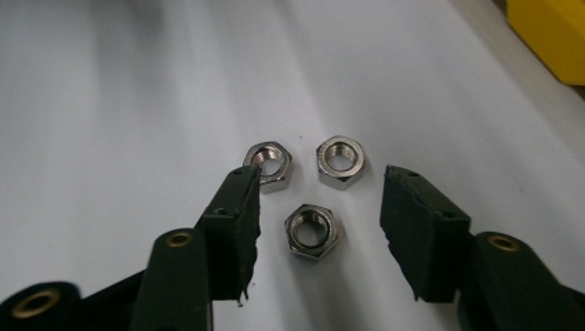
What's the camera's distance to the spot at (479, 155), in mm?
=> 142 millimeters.
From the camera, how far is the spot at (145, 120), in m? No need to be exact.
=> 0.16 meters.
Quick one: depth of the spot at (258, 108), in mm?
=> 161 millimeters.
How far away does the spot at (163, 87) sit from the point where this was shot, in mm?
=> 170 millimeters.
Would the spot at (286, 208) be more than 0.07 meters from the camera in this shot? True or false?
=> True.
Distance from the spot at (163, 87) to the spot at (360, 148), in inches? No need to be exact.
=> 5 inches.
